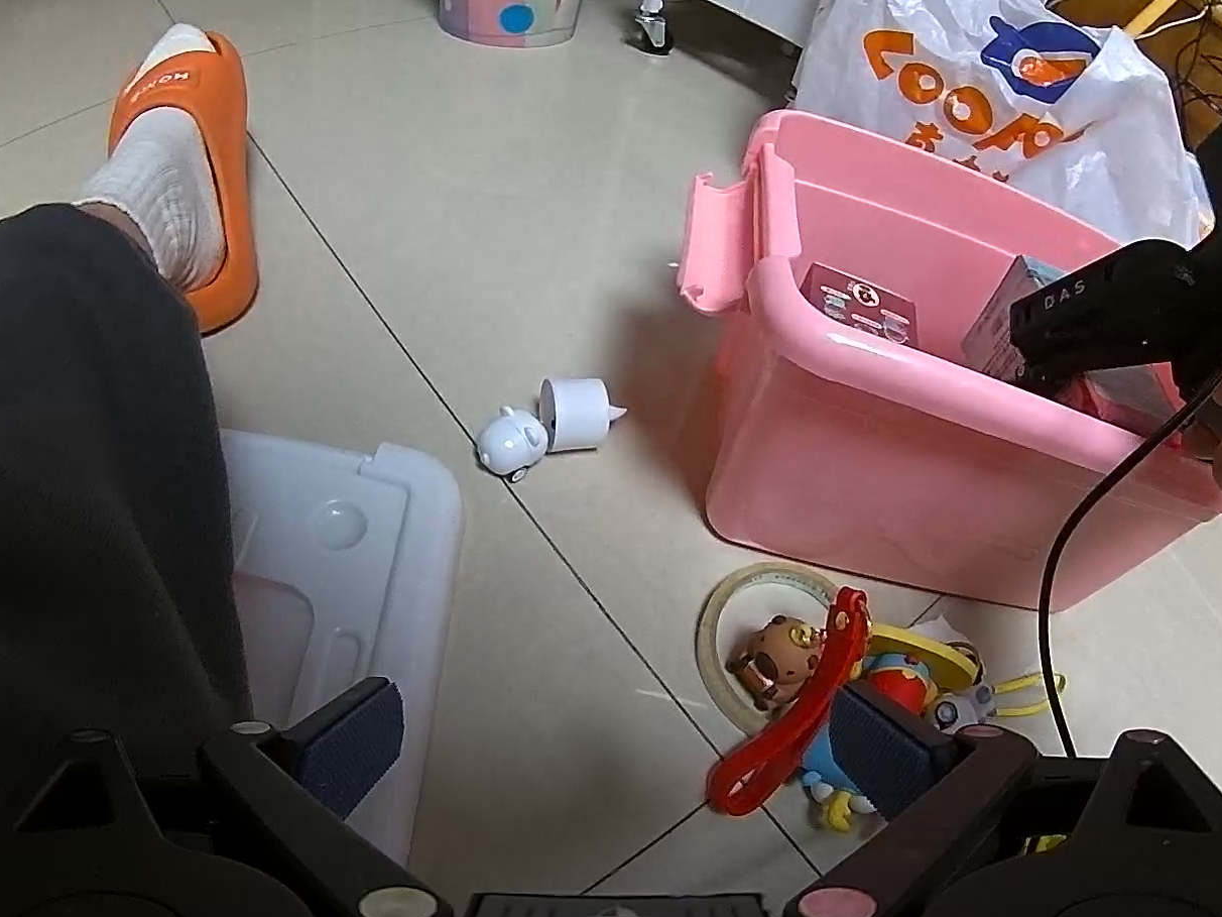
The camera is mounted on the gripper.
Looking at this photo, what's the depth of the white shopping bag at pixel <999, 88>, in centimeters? It's 40.0 centimeters away.
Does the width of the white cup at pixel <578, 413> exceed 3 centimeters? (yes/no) yes
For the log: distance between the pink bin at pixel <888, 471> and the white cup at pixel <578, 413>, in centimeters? Looks like 15.0 centimeters.
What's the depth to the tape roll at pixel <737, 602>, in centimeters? The depth is 35.2 centimeters.
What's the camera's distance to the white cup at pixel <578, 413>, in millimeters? Maybe 361 millimeters.
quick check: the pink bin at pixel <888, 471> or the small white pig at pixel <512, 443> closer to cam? I'd say the pink bin.
